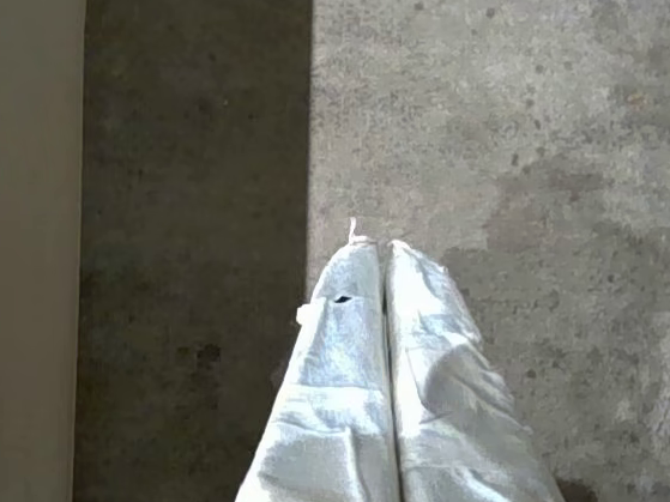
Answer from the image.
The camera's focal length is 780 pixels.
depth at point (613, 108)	0.60 m
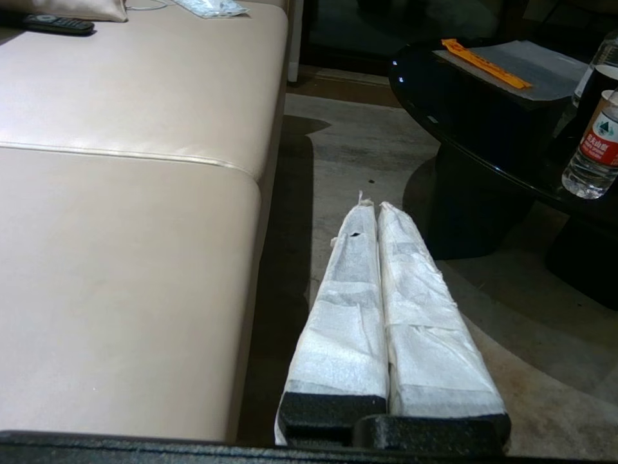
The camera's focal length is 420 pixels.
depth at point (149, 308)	0.37 m
